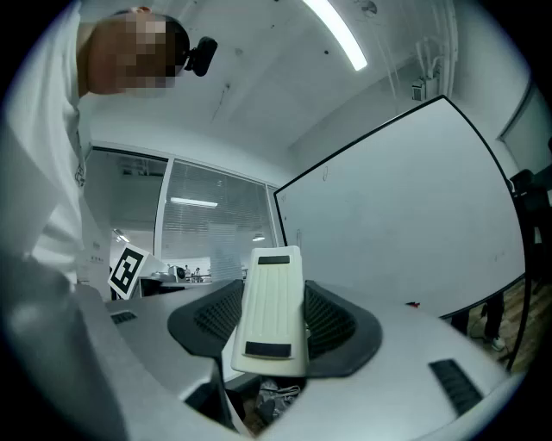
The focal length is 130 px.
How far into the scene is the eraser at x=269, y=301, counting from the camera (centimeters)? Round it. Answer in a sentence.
The eraser at x=269, y=301 appears at a camera distance of 9 centimeters.
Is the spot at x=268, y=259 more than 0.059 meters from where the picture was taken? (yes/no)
Yes.
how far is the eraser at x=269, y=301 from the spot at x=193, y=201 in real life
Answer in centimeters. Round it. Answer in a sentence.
The direct distance between the spot at x=193, y=201 and the eraser at x=269, y=301 works out to 133 centimeters.
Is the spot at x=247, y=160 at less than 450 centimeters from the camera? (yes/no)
Yes.
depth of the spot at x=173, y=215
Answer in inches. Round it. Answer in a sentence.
In camera coordinates, the spot at x=173, y=215 has a depth of 38 inches.
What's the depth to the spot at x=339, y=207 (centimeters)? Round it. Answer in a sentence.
The spot at x=339, y=207 is at a depth of 59 centimeters.
